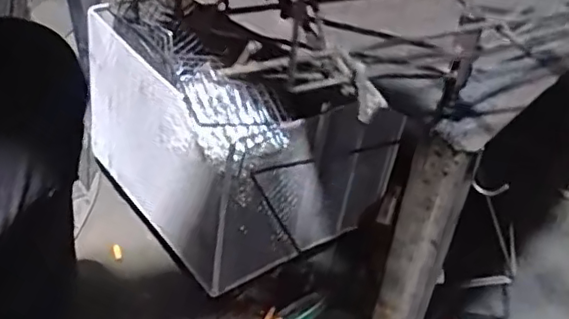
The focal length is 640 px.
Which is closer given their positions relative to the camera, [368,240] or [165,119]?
[165,119]

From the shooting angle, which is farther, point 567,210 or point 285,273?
point 567,210

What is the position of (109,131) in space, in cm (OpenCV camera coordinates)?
(-25.3, -4.1, 91.6)

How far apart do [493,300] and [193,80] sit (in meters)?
0.49

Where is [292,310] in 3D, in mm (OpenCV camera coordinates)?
(9, 195, 830)

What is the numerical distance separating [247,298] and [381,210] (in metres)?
0.22

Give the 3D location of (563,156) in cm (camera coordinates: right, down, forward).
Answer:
(43.5, -0.5, 100.0)

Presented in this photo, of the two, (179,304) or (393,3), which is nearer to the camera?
(393,3)

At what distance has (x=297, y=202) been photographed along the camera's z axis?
791 millimetres

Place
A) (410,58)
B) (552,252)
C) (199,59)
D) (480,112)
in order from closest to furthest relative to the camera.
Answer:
(410,58) → (480,112) → (199,59) → (552,252)

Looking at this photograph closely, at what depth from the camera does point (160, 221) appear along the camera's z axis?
856 millimetres

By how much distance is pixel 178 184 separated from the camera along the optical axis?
79.7 centimetres

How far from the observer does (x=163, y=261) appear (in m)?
0.90

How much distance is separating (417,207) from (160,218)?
0.39 meters

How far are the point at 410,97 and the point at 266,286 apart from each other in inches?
15.88

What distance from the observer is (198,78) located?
74.7cm

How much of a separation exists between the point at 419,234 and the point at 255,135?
0.723ft

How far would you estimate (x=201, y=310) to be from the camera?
2.813ft

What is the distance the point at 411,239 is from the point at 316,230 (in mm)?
245

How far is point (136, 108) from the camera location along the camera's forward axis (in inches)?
32.18

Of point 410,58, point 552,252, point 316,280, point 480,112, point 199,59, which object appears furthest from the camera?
point 552,252

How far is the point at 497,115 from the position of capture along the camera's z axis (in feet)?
1.79

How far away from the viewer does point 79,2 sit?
0.89 m
